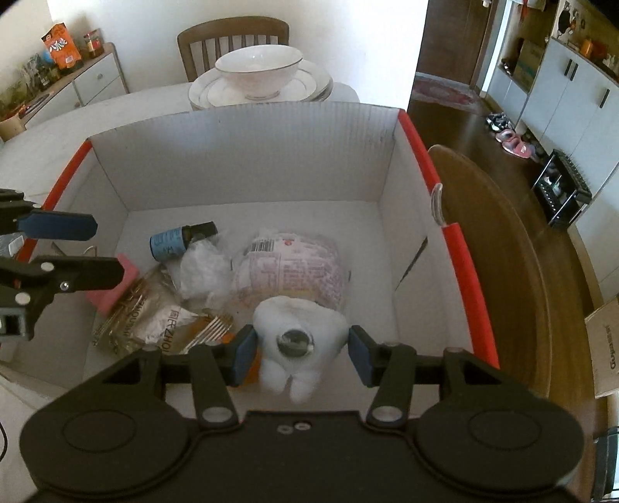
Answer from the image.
- barcode visible? (Y/N)
- Y.
- From the camera, how far is point column 192, row 43? Roughly is fine.
- 0.82 m.
- Give the pixel coordinates of the blue label. Write 'NOT_FOUND' for anything that's not in the picture.
- column 176, row 240
- the depth at point column 525, row 132? Roughly is fine.
- 1.61 m.
